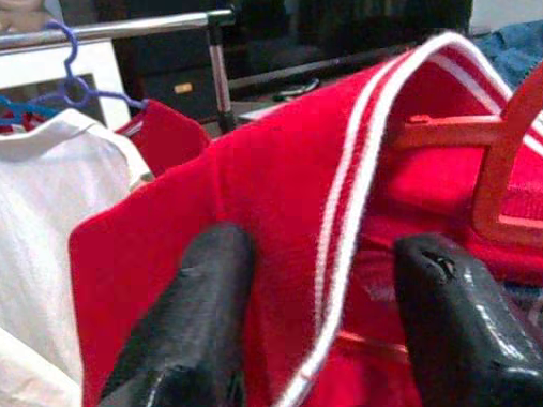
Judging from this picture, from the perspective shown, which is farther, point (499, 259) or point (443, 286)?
point (499, 259)

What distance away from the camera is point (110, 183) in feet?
1.844

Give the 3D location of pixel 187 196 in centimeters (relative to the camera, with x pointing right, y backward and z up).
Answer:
(-2.3, -12.0, 0.2)

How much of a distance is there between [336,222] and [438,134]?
34 millimetres

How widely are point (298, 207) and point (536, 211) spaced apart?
57 millimetres

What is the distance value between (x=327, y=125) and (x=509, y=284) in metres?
0.061

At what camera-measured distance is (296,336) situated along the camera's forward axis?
0.290 ft

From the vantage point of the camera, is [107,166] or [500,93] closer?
[500,93]

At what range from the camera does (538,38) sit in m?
0.692

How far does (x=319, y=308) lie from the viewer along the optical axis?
8.3 cm

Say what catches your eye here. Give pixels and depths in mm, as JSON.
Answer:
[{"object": "white-striped collar", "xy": [355, 185], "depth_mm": 80}]

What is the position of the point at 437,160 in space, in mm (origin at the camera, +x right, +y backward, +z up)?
(41, -105, 11)

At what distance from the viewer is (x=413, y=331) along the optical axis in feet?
0.268

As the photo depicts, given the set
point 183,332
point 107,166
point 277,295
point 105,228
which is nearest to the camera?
point 183,332

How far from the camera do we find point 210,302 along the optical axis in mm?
70

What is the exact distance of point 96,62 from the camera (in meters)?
1.000

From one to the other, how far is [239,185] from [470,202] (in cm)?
5.4

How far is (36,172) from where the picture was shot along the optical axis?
576 millimetres
